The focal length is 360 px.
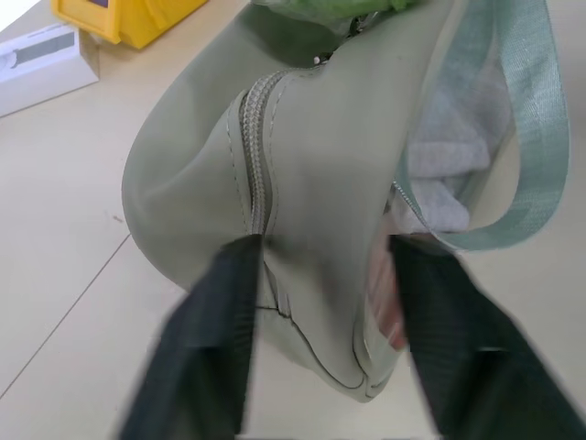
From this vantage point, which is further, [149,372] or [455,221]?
[455,221]

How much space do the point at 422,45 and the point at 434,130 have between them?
0.120 meters

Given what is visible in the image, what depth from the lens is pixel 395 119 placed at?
82 millimetres

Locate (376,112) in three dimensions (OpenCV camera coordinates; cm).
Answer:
(1.9, -2.5, 8.3)

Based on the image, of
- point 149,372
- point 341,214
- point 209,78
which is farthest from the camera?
point 209,78

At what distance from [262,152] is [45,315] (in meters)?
0.240

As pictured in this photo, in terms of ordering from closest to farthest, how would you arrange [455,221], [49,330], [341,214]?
[341,214], [455,221], [49,330]

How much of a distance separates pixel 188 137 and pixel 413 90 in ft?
0.218

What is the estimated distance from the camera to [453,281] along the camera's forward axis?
75mm

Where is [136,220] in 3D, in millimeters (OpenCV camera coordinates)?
(-51, 0, 118)

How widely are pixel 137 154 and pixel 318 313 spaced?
7.5 cm

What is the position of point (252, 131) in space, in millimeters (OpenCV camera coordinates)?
(-11, -24, 96)

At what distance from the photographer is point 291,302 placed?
0.393ft

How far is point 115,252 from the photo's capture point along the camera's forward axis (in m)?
0.265

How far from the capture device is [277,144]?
0.093 m

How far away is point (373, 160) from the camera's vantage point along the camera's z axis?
0.262 ft

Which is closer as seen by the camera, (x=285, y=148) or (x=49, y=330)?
(x=285, y=148)

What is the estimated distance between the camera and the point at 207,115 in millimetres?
114

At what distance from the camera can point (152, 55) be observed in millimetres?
386

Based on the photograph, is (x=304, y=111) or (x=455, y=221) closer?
(x=304, y=111)

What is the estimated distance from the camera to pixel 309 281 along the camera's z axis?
108 mm
